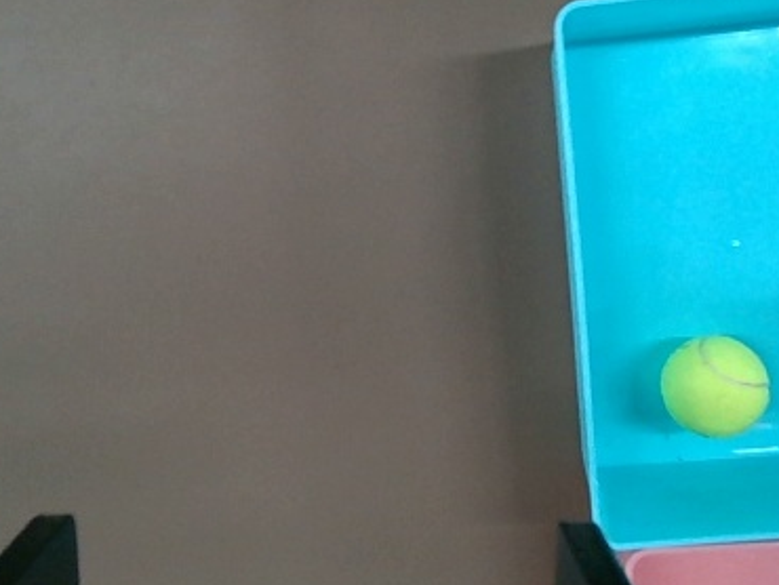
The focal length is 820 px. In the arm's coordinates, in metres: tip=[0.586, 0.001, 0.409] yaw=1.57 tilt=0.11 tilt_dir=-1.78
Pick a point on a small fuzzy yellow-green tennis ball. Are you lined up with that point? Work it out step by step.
Small fuzzy yellow-green tennis ball: pixel (716, 381)
Where the gripper would land: (419, 273)
Gap right in the picture ~ 0.192 m
Gap up in the picture ~ -0.066 m
Picture right, in the arm's axes = (cos(yaw), sin(yaw)) = (cos(1.57), sin(1.57)) = (0.001, 1.000)
Picture up, in the arm's axes = (-sin(yaw), cos(yaw)) = (-1.000, 0.001)
Move = gap right * picture right + gap up * picture up = 0.192 * (0.001, 1.000) + (-0.066) * (-1.000, 0.001) = (0.066, 0.192) m
New position = tip + move = (0.586, 0.001) + (0.066, 0.192) = (0.652, 0.193) m
Distance to move = sqrt(0.066**2 + 0.192**2) = 0.203 m
Lined up (within 0.02 m)? 0.203 >= 0.02, so no
